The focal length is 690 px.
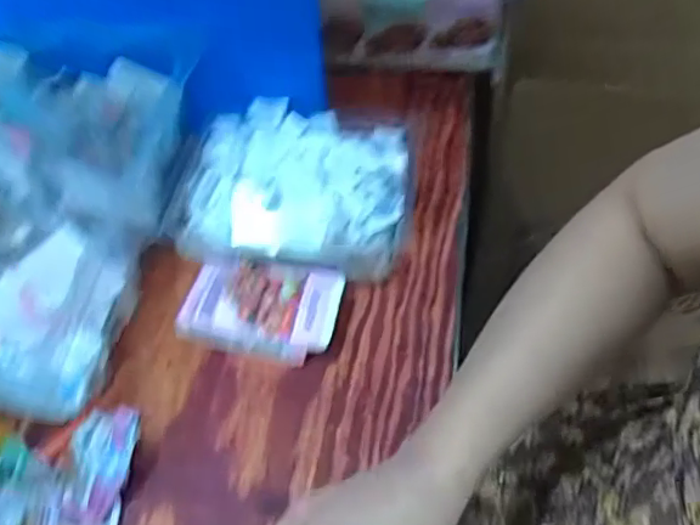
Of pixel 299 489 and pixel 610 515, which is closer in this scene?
pixel 610 515

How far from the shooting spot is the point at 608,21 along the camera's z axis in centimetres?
87.1

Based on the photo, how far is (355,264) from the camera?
1.861 ft

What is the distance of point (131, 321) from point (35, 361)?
0.295ft

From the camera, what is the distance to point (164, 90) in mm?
659

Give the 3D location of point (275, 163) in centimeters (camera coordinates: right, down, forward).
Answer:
(-6.7, -8.9, 61.7)

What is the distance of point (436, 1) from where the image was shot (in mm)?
705

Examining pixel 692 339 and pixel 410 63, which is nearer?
pixel 692 339

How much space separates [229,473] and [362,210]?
0.233 metres

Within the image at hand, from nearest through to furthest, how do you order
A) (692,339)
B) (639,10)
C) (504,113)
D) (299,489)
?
(299,489)
(692,339)
(504,113)
(639,10)

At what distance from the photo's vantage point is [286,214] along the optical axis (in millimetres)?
592

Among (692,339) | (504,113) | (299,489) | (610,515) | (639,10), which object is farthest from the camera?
(639,10)

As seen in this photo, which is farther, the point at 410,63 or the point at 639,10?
the point at 639,10

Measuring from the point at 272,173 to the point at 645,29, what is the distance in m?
0.597

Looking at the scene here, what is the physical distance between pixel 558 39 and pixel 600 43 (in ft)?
0.359

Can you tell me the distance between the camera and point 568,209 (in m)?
0.963

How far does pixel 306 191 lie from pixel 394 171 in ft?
0.273

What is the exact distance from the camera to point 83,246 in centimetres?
51.3

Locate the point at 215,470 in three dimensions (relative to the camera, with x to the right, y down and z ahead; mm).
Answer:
(-98, 152, 492)

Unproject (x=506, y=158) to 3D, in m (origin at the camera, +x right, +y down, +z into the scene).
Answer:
(0.180, -0.120, 0.806)

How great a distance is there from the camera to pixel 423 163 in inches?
27.07

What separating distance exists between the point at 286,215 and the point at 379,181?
0.296 ft

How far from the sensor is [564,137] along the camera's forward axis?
0.866m
